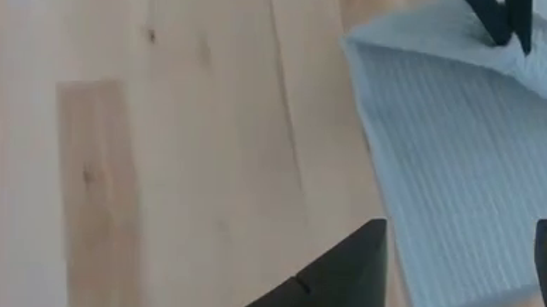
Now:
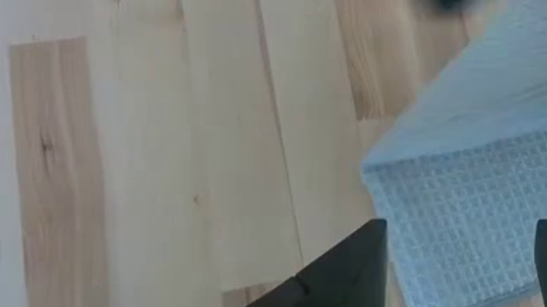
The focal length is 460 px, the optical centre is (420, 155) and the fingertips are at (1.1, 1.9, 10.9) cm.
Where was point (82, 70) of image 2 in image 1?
[120, 106]
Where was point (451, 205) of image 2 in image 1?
[452, 210]
